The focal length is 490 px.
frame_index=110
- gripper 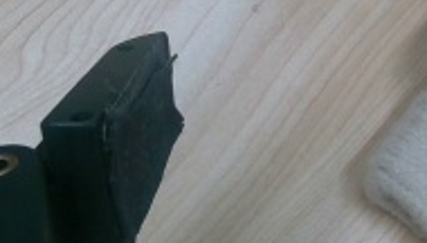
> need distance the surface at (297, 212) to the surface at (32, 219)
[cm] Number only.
12.3
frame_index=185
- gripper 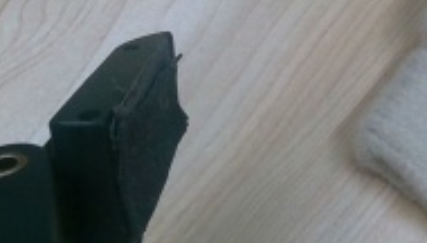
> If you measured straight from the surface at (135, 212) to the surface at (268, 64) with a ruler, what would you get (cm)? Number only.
11.6
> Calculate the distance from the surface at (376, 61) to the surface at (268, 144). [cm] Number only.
5.8
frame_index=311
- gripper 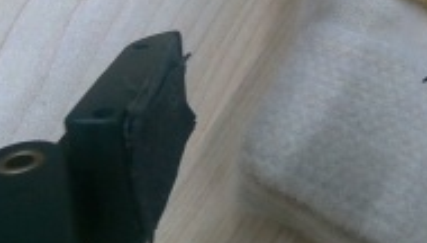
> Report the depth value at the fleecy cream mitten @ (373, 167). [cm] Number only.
13.6
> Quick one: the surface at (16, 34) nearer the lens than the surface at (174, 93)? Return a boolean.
false
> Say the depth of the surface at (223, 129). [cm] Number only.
16.4
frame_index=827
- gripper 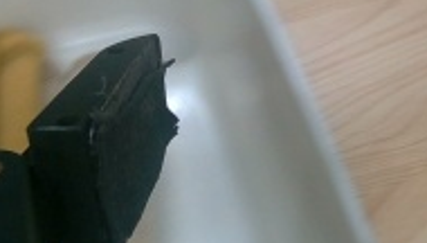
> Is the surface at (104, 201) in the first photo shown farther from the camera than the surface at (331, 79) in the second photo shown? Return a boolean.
false
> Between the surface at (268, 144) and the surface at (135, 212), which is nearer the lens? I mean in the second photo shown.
surface at (135, 212)
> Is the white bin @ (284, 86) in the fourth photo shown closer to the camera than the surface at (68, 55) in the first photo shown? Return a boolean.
false
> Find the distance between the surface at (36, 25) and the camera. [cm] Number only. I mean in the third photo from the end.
18.8
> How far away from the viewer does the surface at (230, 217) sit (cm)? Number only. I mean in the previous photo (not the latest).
15.6
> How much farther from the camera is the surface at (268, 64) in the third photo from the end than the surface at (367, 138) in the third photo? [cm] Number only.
5.1
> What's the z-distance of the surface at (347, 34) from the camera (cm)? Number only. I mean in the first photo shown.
20.7
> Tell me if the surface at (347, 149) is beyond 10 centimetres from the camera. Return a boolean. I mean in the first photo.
true
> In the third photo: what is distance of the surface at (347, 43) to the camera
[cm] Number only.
14.1
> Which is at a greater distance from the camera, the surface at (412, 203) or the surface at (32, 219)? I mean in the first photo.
surface at (412, 203)
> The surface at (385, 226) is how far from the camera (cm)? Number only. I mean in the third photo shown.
13.6
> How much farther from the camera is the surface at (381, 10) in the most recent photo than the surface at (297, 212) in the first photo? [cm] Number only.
8.5
